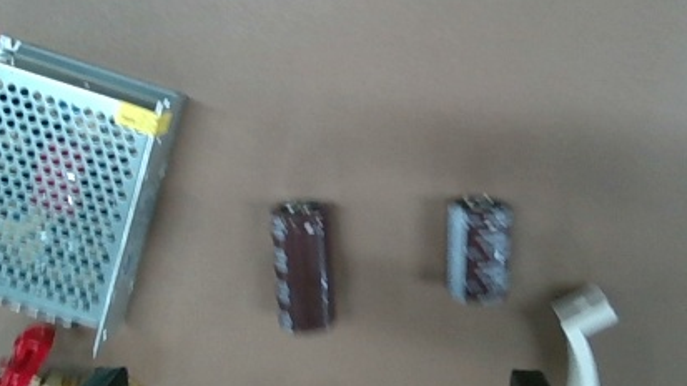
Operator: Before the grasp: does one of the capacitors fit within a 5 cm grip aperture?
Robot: Yes
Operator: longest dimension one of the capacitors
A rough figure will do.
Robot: Approximately 7 cm
